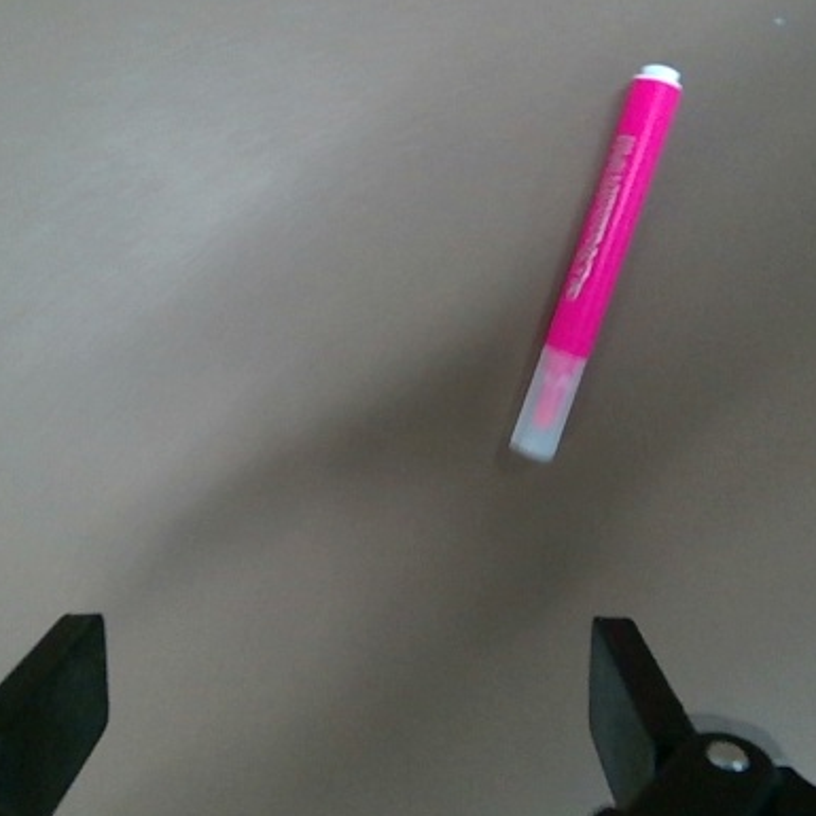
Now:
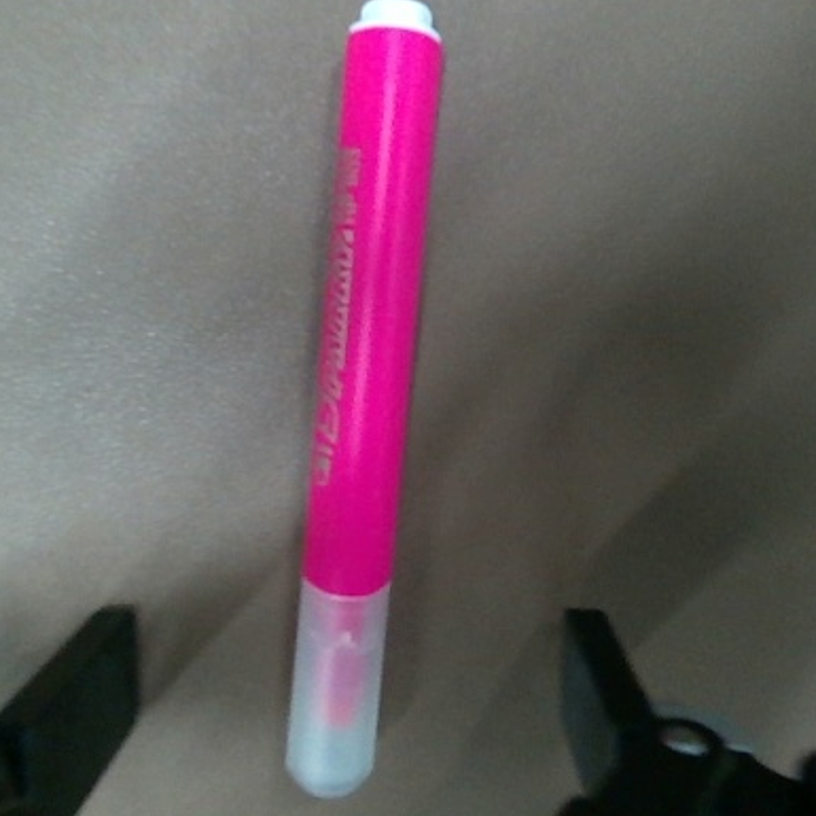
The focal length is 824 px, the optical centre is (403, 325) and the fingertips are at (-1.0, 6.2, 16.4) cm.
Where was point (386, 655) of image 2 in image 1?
[576, 396]
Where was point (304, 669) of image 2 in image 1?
[532, 392]
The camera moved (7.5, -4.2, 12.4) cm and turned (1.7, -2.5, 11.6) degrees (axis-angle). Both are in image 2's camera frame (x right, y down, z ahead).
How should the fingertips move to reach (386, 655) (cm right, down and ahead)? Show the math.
Same point in image 1: (576, 396)
Lens distortion: small
Without the rotation = (576, 396) rotated by (-1.7, 2.5, -11.6) degrees = (628, 381)
Shift in y = 381 - 655 = -274 px
Pixels from centre = 381 - 325 = 56 px
Depth = (focal length * move down - pixels from centre * move ahead) / shift = (824 * (-4.2) - 56 * 12.4) / (-274) = (-3460.8 - 694.4) / (-274) = -4155.2 / (-274) = 15.2 cm
Right of the camera = (x - centre x) * depth / focal length = (386 - 403) * 15.2 / 824 = -0.3 cm
Down from the camera = (y - centre y) * depth / focal length = (655 - 325) * 15.2 / 824 = 6.1 cm
From the fingertips = (right, down, depth) - fingertips = (-0.3, 6.1, 15.2) - (-1.0, 6.2, 16.4) = (0.7, -0.1, -1.2) cm
Would closing now pinch that exact spot? yes
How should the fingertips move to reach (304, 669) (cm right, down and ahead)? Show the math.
Same point in image 1: (532, 392)
Lens distortion: small
Without the rotation = (532, 392) rotated by (-1.7, 2.5, -11.6) degrees = (583, 386)
Shift in y = 386 - 669 = -283 px
Pixels from centre = 386 - 325 = 61 px
Depth = (focal length * move down - pixels from centre * move ahead) / shift = (824 * (-4.2) - 61 * 12.4) / (-283) = (-3460.8 - 756.4) / (-283) = -4217.2 / (-283) = 14.9 cm
Right of the camera = (x - centre x) * depth / focal length = (304 - 403) * 14.9 / 824 = -1.8 cm
Down from the camera = (y - centre y) * depth / focal length = (669 - 325) * 14.9 / 824 = 6.2 cm
From the fingertips = (right, down, depth) - fingertips = (-1.8, 6.2, 14.9) - (-1.0, 6.2, 16.4) = (-0.8, 0.0, -1.5) cm
Would closing now pinch that exact spot? yes
